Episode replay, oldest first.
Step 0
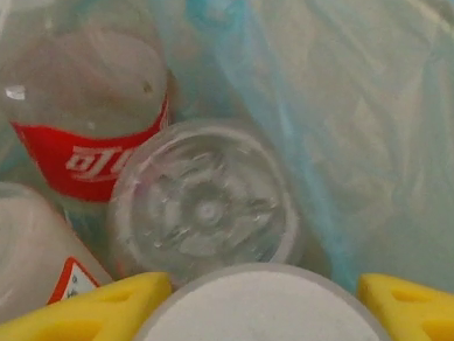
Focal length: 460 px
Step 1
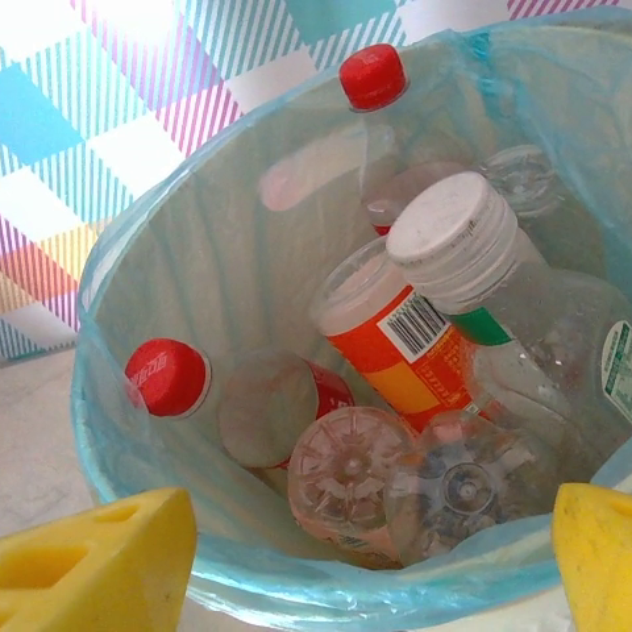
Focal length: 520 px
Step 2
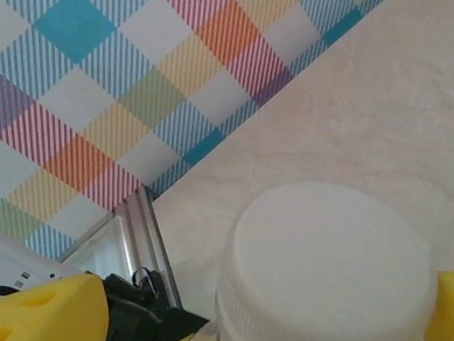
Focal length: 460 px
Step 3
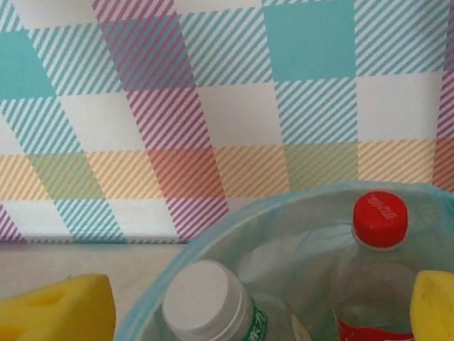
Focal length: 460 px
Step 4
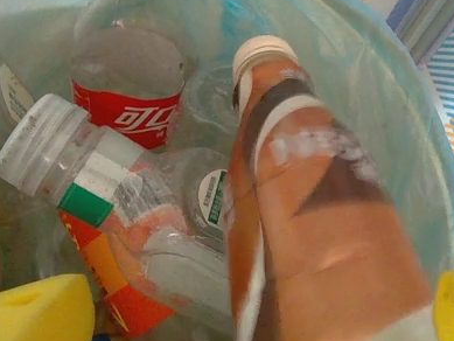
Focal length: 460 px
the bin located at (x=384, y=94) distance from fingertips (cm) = 13.4
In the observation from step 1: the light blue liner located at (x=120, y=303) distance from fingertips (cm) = 18.4
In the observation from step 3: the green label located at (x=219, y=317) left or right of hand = left
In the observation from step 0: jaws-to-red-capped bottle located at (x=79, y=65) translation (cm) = 5.9 left, 2.4 up, 7.4 forward
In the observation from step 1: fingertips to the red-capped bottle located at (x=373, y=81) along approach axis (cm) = 19.4
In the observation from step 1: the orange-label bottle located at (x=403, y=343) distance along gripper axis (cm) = 12.0
